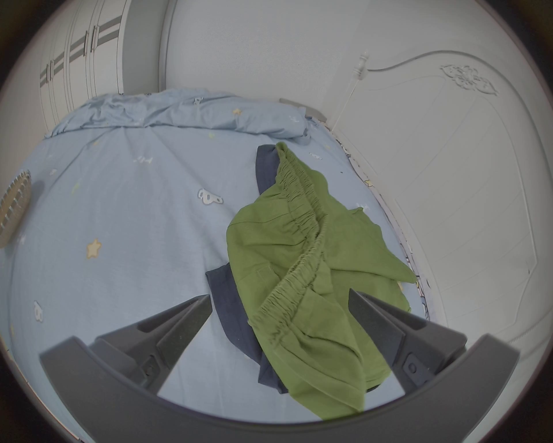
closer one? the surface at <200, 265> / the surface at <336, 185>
the surface at <200, 265>

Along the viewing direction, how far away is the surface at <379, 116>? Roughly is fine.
48 centimeters

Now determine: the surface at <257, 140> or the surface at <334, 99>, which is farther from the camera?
the surface at <334, 99>

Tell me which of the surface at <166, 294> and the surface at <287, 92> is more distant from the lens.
the surface at <287, 92>

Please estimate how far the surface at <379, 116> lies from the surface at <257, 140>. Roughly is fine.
55 centimeters

